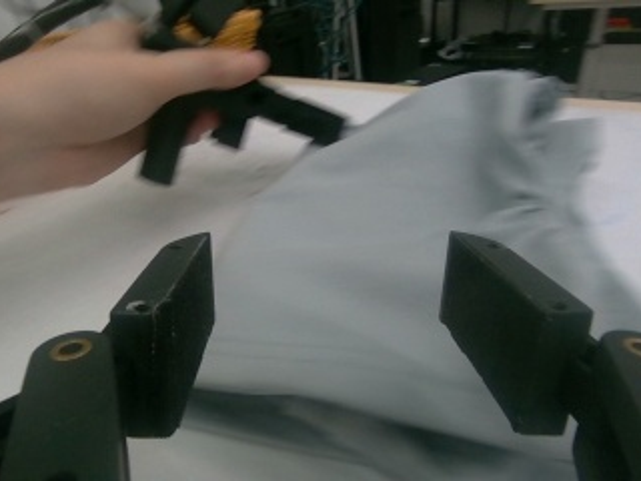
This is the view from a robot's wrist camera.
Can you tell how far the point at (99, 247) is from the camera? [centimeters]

It's about 26.5 cm away.

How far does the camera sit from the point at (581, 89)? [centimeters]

Approximately 157.6 cm.

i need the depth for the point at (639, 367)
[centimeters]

Looks like 6.4 cm.

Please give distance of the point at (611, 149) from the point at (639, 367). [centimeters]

Just about 30.3 cm.

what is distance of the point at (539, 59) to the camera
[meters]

Estimated at 2.506 m.

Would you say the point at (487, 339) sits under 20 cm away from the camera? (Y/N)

Y

